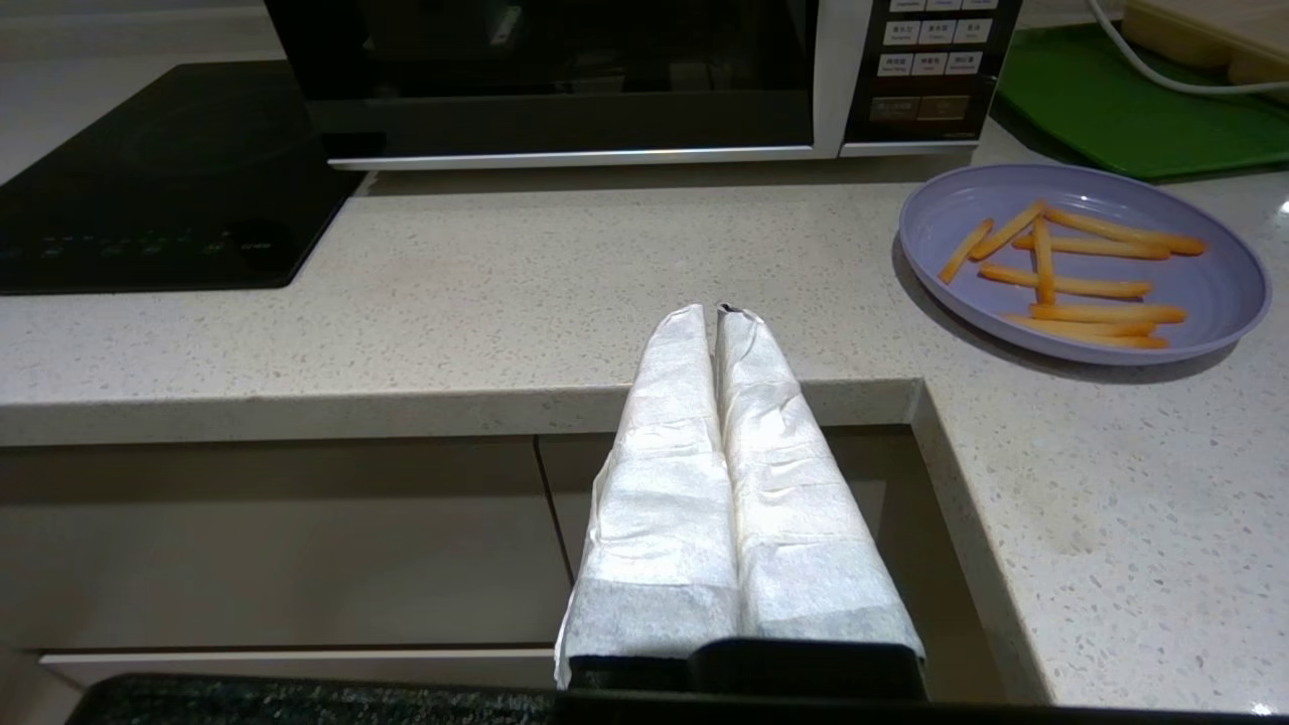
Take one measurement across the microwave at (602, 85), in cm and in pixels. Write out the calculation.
Physical size ≈ 46.5 cm
Edge pixels: (299, 85), (996, 85)
Size in pixels = 996 - 299 = 697 px
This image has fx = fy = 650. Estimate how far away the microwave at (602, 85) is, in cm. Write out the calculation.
Distance = focal length × physical size / size in pixels = 650 × 46.5 / 697 = 43.4 cm
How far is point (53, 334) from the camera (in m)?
0.416
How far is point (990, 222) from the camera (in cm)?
41.0
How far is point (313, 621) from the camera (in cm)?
57.8
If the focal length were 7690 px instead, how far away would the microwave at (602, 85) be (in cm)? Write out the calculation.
Distance = focal length × physical size / size in pixels = 7690 × 46.5 / 697 = 513.0 cm
